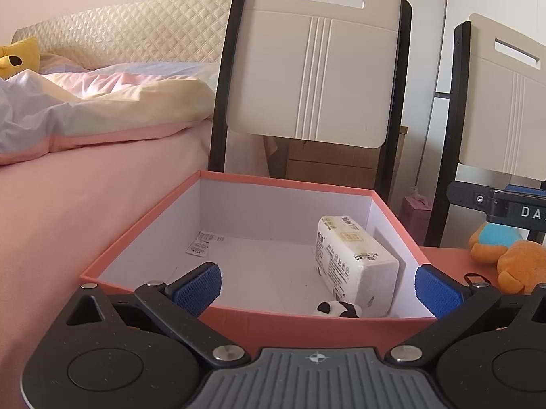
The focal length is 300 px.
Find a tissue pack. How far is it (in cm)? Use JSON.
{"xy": [353, 257], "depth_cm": 32.5}
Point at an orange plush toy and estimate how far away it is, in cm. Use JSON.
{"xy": [522, 266], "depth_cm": 33.6}
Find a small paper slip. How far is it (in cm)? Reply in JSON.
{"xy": [198, 245], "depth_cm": 44.6}
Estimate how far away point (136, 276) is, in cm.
25.6
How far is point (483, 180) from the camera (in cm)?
92.1
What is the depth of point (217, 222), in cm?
49.0
